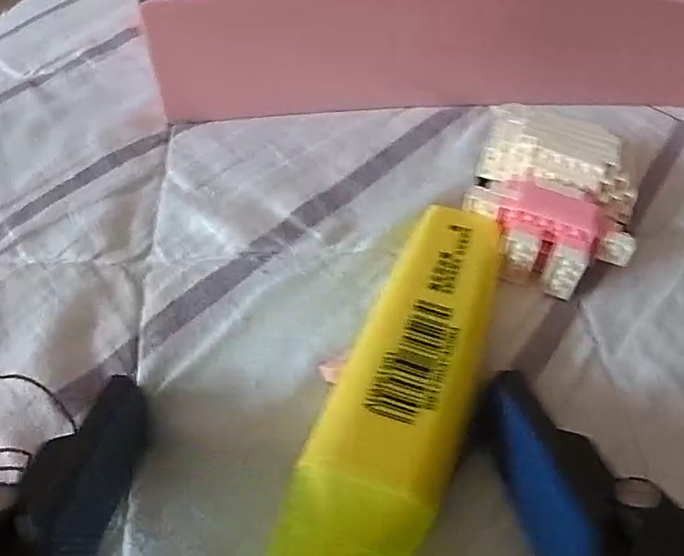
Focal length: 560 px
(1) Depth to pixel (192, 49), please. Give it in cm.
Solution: 15.2 cm
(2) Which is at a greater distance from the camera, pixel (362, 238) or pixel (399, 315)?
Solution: pixel (362, 238)
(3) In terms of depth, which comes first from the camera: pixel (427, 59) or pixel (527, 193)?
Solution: pixel (527, 193)
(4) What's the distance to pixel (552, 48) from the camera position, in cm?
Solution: 16.3 cm
